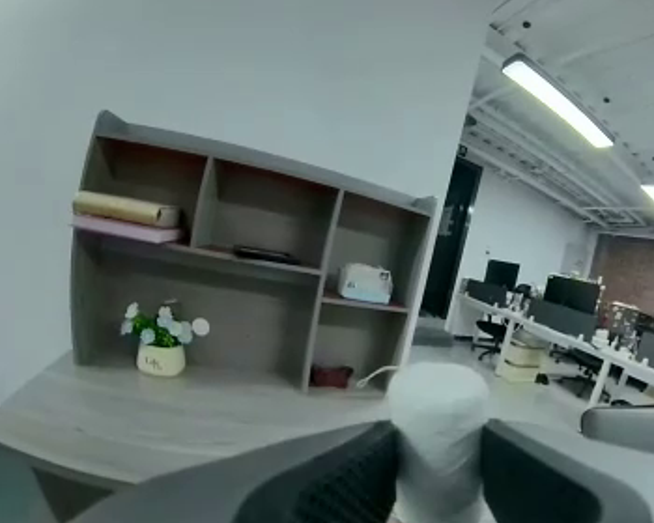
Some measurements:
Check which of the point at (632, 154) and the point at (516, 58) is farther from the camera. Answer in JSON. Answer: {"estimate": "point at (632, 154)"}
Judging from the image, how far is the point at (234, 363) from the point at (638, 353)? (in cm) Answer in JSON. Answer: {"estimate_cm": 245.9}
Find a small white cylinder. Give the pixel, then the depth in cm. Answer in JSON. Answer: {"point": [438, 445], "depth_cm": 7.9}
